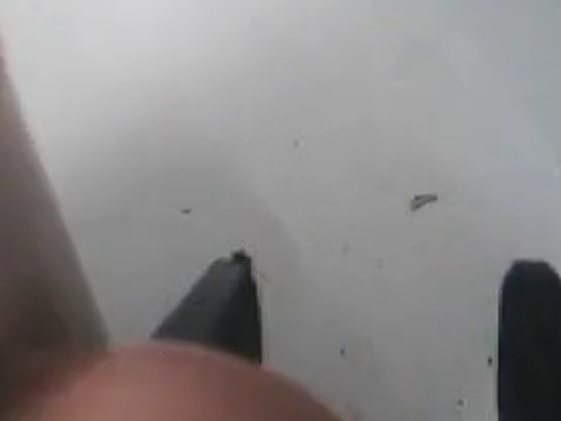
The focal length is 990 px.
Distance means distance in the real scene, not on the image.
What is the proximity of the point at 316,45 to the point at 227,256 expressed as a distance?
0.05 metres

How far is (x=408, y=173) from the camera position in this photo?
204mm

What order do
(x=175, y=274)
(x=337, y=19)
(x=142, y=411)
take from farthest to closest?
(x=337, y=19)
(x=175, y=274)
(x=142, y=411)

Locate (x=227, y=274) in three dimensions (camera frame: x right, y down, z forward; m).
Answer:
(-0.006, 0.007, 0.113)

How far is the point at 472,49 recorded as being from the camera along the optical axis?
21.9 centimetres

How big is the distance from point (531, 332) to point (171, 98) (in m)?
0.11

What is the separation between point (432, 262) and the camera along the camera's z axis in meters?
0.20

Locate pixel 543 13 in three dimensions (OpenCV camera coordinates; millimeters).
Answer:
(62, -46, 227)

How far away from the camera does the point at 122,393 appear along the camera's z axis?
9.0cm

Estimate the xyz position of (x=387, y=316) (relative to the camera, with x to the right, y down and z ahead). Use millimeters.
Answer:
(20, 20, 192)

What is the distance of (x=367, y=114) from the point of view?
208 mm

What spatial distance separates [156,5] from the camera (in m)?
0.21

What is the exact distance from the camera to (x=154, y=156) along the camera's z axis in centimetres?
19.7

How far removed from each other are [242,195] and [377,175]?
0.03m

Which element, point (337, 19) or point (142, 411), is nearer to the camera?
point (142, 411)

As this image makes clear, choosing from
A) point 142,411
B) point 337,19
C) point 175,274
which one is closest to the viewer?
point 142,411

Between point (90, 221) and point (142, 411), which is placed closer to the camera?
point (142, 411)

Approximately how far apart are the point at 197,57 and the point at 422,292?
0.217 ft

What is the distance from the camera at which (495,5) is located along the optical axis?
225 millimetres

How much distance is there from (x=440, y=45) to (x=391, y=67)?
0.54 inches

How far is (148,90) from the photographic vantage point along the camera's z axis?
202mm
